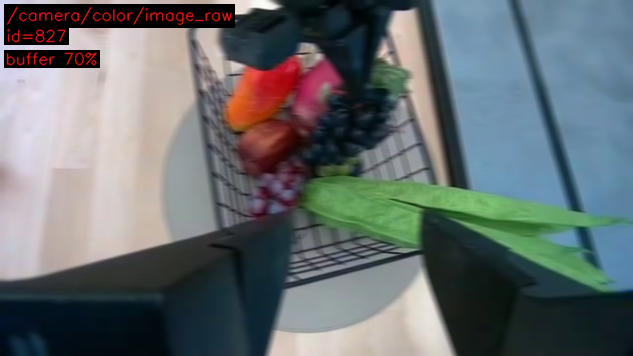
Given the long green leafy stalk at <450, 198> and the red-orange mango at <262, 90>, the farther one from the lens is the red-orange mango.
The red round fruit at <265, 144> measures 5.2 cm across.
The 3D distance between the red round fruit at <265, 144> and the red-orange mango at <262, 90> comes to 6.3 cm.
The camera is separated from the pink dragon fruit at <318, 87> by 36.1 cm.
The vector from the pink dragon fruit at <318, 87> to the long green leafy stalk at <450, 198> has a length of 18.3 cm.
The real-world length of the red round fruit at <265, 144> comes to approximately 7.5 cm.
